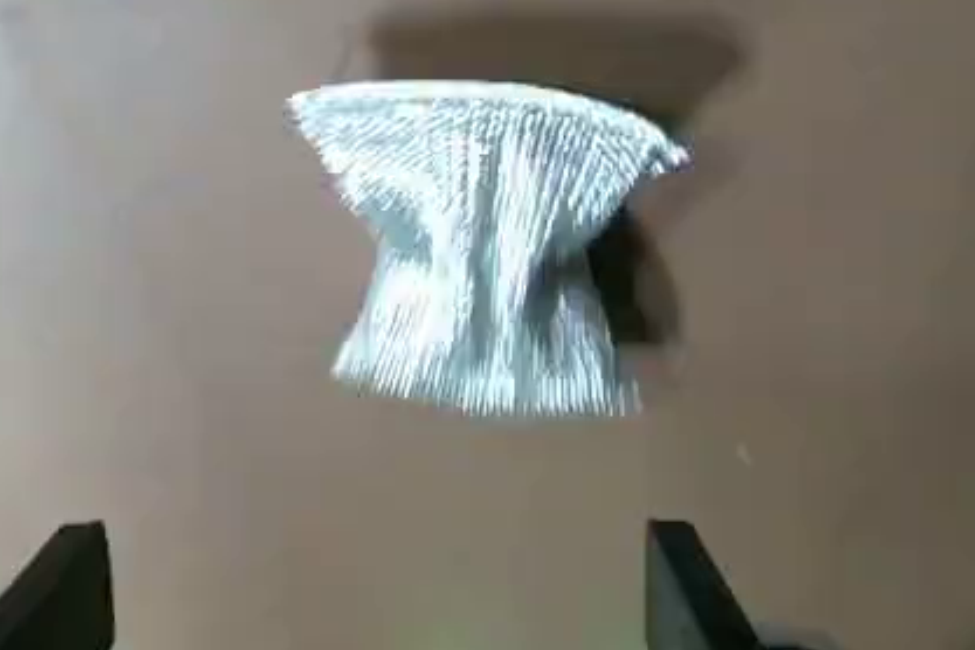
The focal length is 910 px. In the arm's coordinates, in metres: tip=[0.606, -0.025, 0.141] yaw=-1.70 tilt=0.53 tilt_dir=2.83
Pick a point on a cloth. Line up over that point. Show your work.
Cloth: pixel (487, 246)
Where the gripper would land: (443, 184)
Offset right in the image ≈ 0.013 m
Offset up in the image ≈ -0.020 m
Image right, in the arm's axes = (cos(yaw), sin(yaw)) = (cos(-1.70), sin(-1.70)) = (-0.129, -0.992)
Image up, in the arm's axes = (-sin(yaw), cos(yaw)) = (0.992, -0.129)
Move = offset right × image right + offset up × image up = 0.013 × (-0.129, -0.992) + (-0.020) × (0.992, -0.129) = (-0.022, -0.010) m
Goal = tip + move = (0.606, -0.025) + (-0.022, -0.010) = (0.584, -0.035) m
Length of the move = √((-0.022)² + (-0.010)²) = 0.024 m
Lined up before the move (within 0.02 m)? 0.024 ≥ 0.02, so no
